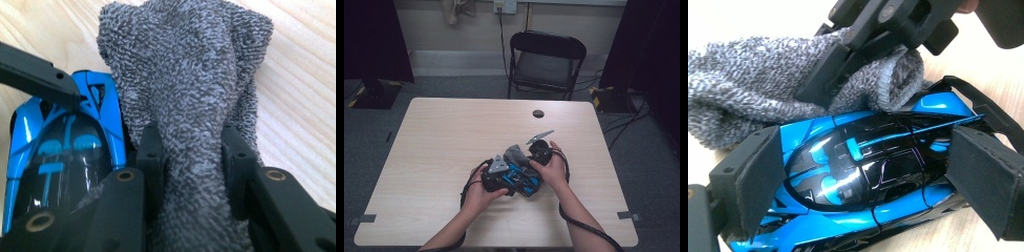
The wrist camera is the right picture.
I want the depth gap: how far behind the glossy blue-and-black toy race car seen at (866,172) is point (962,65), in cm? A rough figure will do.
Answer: 12cm.
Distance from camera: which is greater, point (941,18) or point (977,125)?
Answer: Point (977,125).
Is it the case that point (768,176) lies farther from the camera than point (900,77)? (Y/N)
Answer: N.
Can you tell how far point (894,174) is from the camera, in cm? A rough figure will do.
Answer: 10cm.
